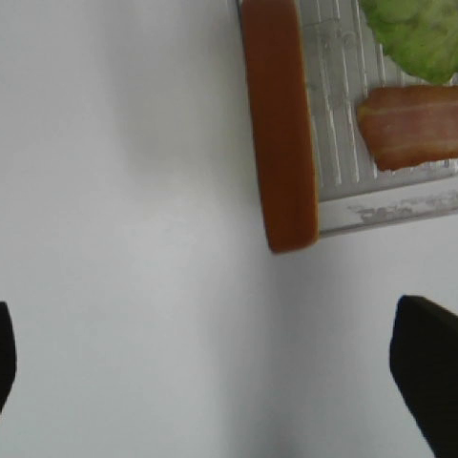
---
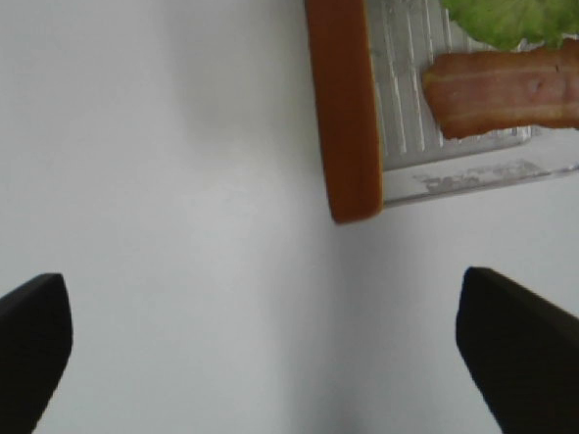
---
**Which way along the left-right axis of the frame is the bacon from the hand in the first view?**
right

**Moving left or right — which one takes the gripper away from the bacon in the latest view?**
left

